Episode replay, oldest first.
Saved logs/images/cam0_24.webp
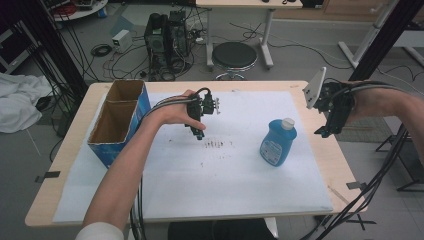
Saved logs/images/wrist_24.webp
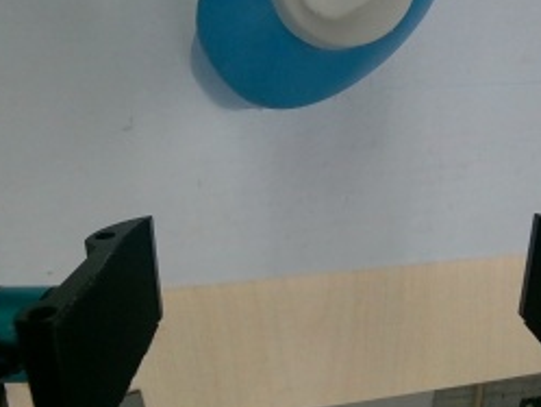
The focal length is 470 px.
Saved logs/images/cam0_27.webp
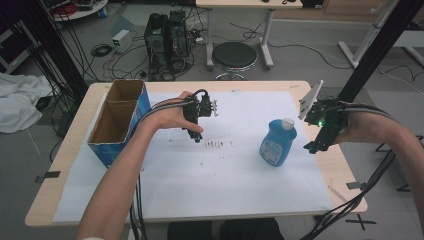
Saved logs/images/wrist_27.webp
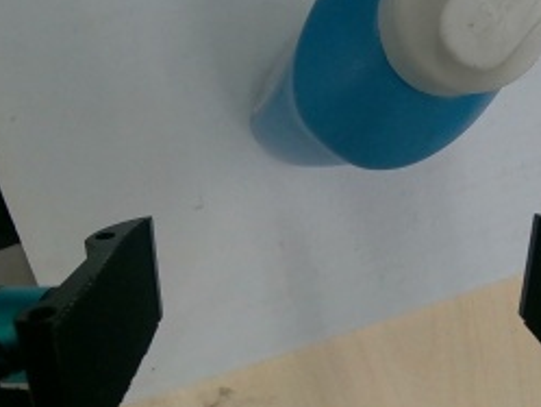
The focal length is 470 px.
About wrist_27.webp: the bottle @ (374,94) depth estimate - 10.7 centimetres
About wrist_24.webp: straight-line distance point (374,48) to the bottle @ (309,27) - 3.0 centimetres
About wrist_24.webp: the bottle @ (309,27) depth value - 10.3 centimetres
